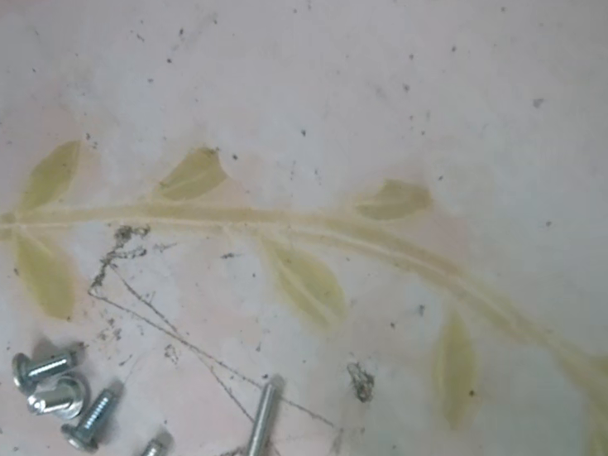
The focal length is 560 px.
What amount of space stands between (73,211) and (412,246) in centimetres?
9.9

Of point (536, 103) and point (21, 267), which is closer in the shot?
point (536, 103)

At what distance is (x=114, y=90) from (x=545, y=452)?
150 mm

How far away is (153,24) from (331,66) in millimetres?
55

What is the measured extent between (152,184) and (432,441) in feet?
0.333

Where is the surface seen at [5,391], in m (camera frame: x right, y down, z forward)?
(-0.090, 0.046, 0.162)

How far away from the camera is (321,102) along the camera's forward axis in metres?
0.157

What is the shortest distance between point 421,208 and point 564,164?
0.036 meters

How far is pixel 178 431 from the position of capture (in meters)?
0.151

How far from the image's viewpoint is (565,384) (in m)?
0.135

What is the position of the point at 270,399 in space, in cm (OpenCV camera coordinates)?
(-0.9, 4.3, 14.7)

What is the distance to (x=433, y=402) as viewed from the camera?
0.140 metres

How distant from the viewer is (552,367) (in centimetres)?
13.6

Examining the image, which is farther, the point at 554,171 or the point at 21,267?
the point at 21,267

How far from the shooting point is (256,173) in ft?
0.516

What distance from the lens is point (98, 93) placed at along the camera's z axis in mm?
170

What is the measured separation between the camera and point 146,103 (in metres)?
0.166

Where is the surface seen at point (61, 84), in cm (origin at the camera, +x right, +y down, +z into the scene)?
(-7.4, -4.0, 17.2)

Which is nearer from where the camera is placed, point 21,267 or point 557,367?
point 557,367

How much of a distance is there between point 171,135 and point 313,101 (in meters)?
0.042

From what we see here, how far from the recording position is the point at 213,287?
155mm
